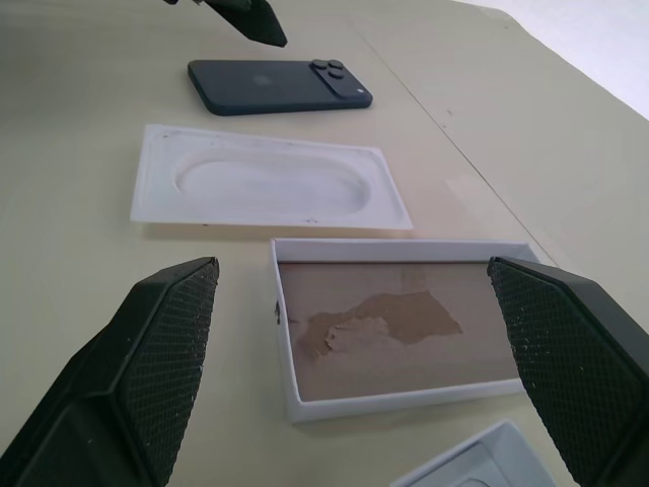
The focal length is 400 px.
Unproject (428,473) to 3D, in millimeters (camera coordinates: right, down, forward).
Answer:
(48, 101, 174)

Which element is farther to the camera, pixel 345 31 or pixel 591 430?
pixel 345 31

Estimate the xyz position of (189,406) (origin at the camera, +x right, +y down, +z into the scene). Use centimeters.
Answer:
(-2.5, 3.2, 7.8)

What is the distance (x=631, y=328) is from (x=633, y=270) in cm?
32.0

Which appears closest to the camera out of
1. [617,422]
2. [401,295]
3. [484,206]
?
[617,422]

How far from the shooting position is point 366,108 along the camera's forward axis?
390mm

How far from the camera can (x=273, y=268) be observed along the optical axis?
223mm

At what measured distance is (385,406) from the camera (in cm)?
18.6

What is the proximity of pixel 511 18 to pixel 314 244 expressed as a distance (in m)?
0.750

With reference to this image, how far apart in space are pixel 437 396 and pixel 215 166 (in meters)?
0.200

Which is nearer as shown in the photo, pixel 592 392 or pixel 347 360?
pixel 592 392

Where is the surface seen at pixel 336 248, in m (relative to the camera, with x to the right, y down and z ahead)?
(0.010, 0.003, 0.239)

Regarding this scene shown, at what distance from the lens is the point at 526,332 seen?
0.271 ft

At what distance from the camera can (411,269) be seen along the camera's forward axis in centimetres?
25.6

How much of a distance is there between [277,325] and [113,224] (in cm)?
11.0

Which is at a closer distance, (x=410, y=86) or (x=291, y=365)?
(x=291, y=365)

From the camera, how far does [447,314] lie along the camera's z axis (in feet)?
0.780

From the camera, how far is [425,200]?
31.0 cm

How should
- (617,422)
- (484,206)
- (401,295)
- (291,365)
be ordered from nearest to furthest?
(617,422) < (291,365) < (401,295) < (484,206)

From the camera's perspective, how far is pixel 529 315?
0.082 m

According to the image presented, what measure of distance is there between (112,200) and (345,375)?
0.552ft

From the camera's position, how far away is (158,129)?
0.285 metres

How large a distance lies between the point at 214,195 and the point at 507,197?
244 mm
